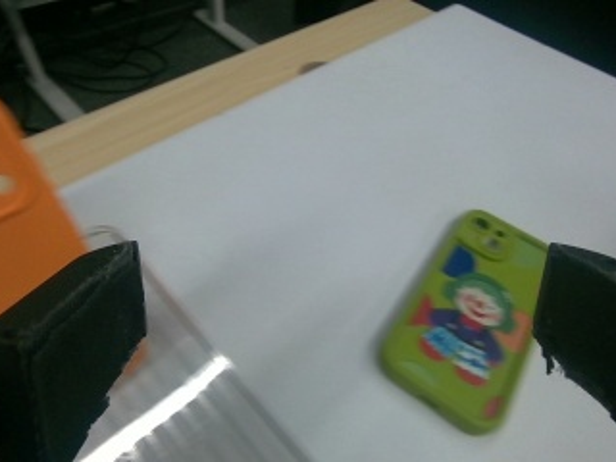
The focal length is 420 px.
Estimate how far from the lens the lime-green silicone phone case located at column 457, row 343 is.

24.7 cm

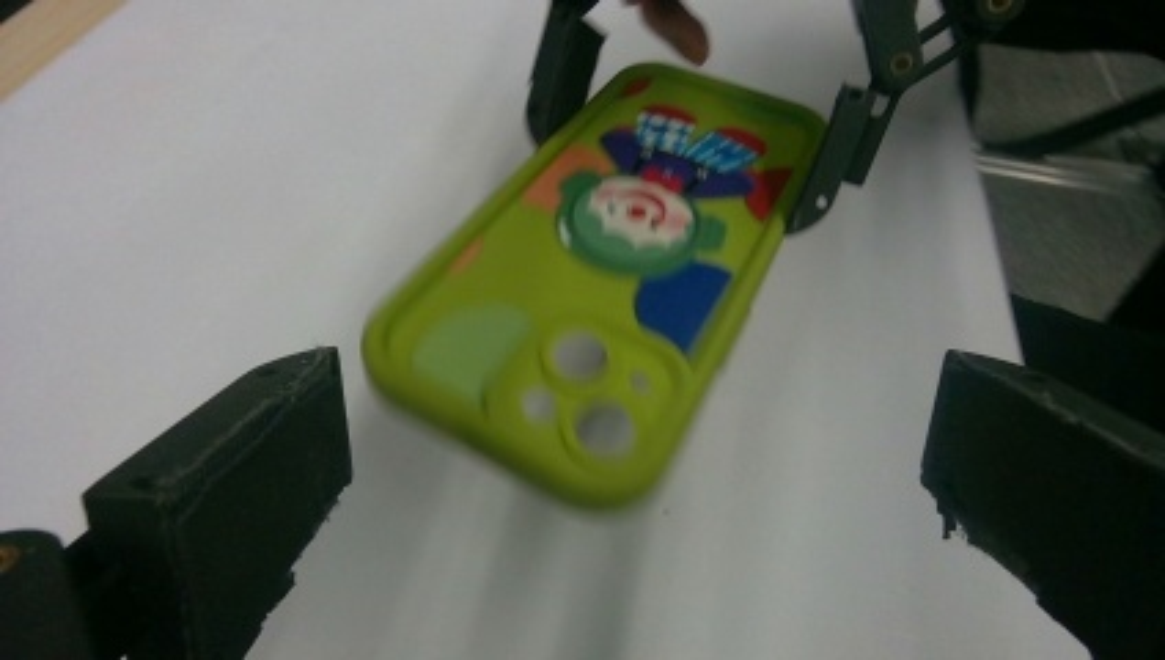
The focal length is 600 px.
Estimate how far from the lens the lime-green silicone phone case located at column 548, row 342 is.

13.9 cm

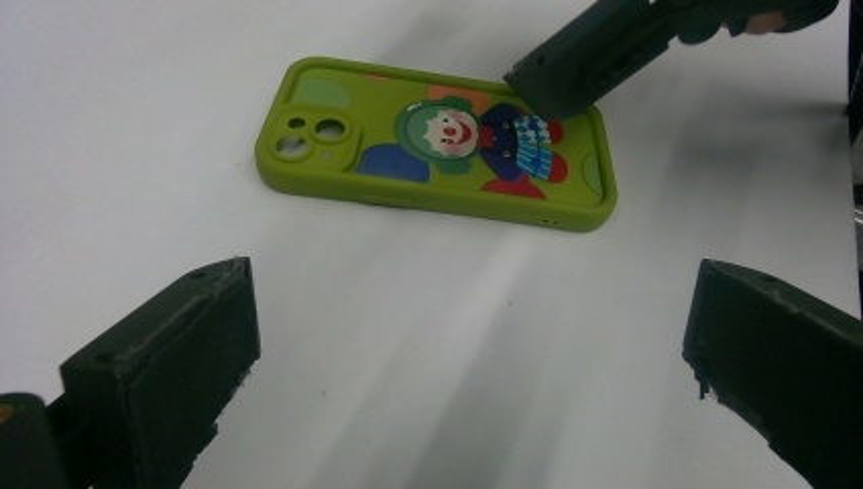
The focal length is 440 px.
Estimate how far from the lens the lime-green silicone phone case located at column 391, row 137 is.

19.1 cm

